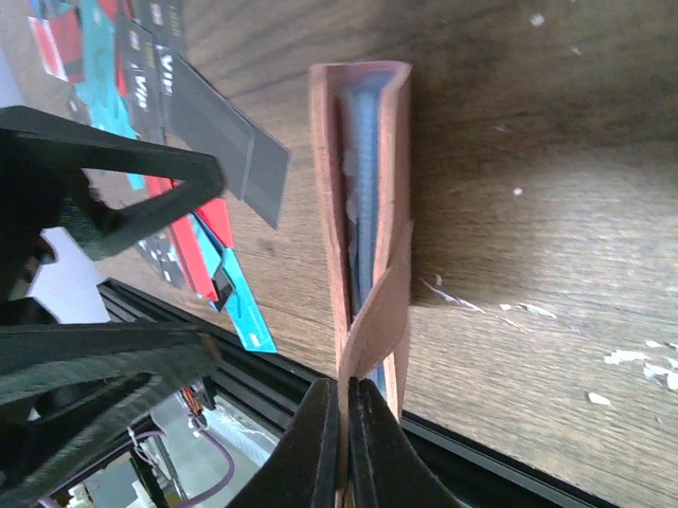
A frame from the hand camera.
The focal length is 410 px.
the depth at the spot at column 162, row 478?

Looks like 114.2 cm.

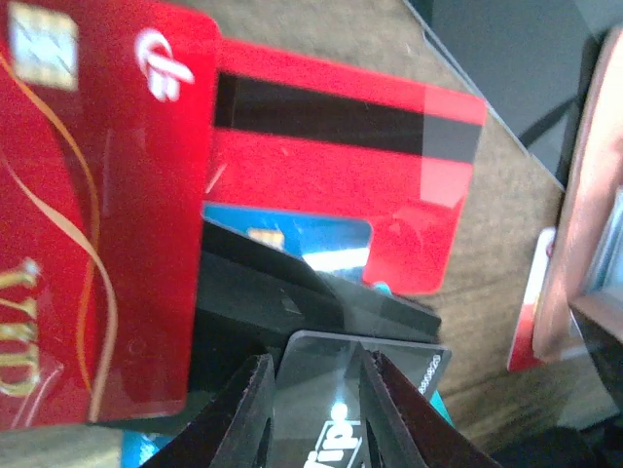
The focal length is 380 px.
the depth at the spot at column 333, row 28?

Looks like 7.8 cm.

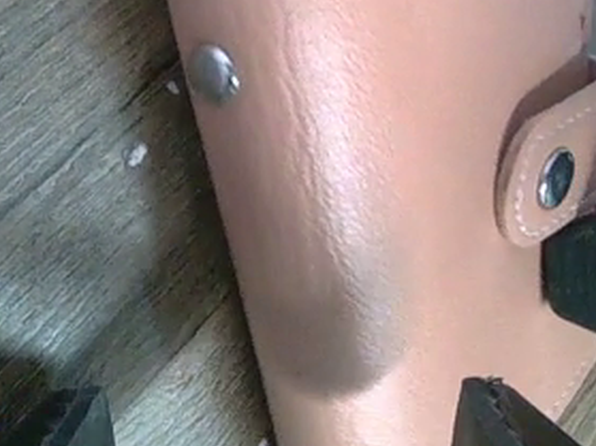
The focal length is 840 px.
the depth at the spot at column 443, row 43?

Looks like 10.3 cm.

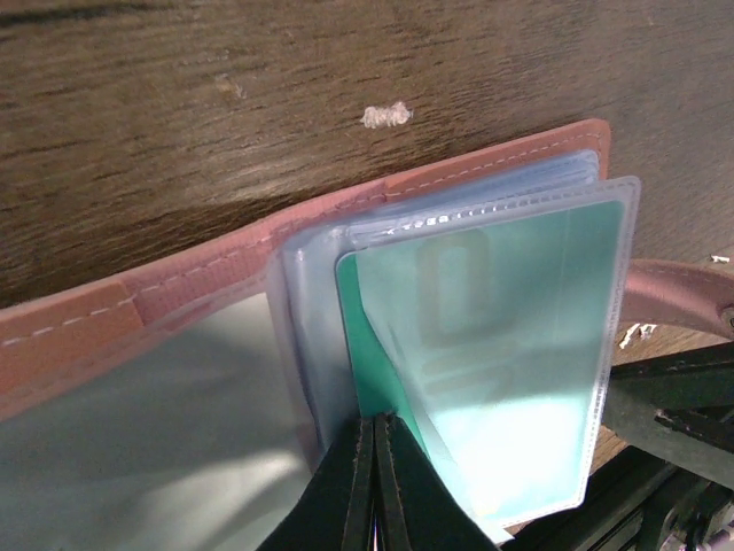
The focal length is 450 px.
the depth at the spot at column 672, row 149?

Looks like 12.0 cm.

